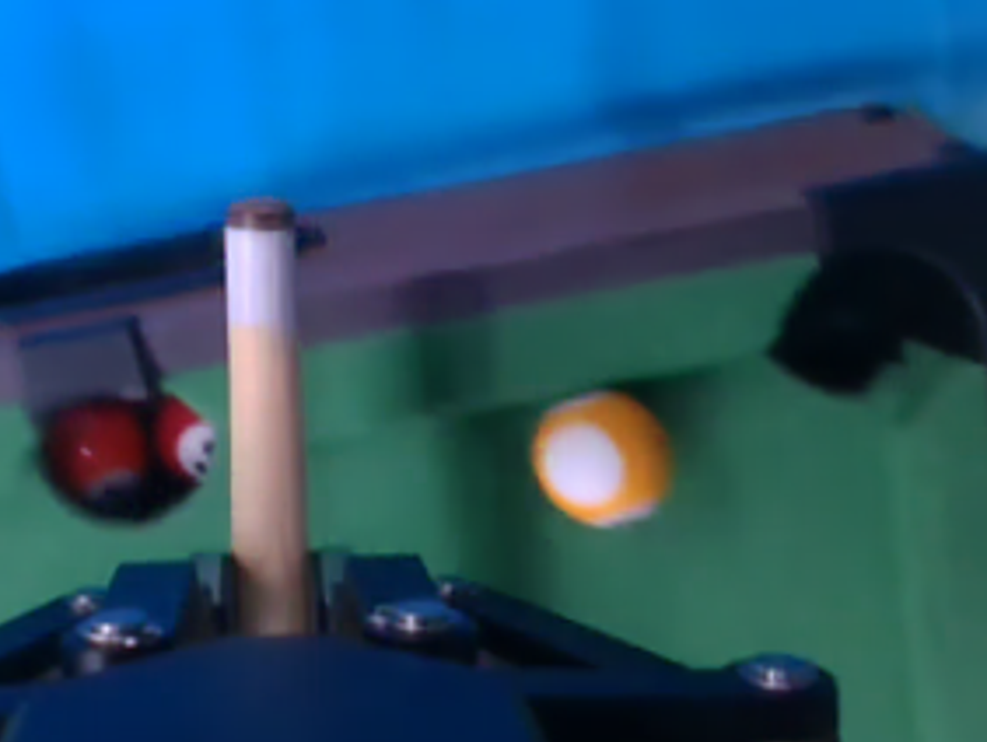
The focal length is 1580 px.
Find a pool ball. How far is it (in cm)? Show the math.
Location: (603, 456)
Edges: (533, 460), (670, 460)
Size in the image = 670 - 533 = 137 px
Physical size ≈ 2.6 cm
Depth = focal length · physical size / size in the image = 1580 · 2.6 / 137 = 30.0 cm
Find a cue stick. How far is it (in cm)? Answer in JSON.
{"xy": [260, 225], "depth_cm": 18.0}
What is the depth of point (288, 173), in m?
0.36
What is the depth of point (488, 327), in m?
0.30
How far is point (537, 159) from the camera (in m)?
0.36
